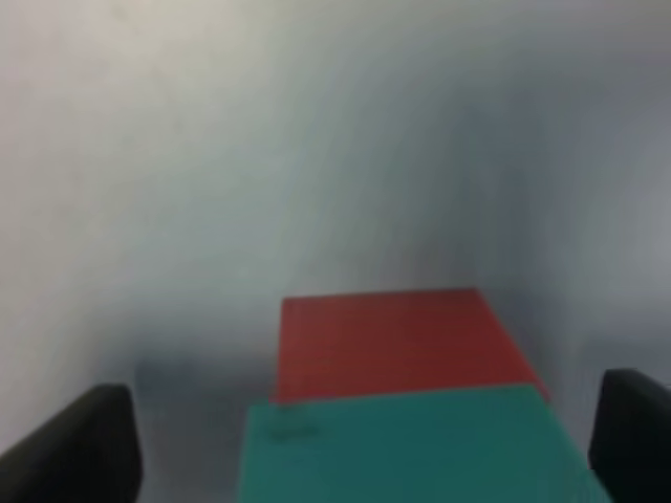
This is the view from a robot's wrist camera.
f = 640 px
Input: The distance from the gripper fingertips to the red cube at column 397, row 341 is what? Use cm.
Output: 1.8cm.
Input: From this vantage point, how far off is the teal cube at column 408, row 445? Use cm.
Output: 8.4cm.
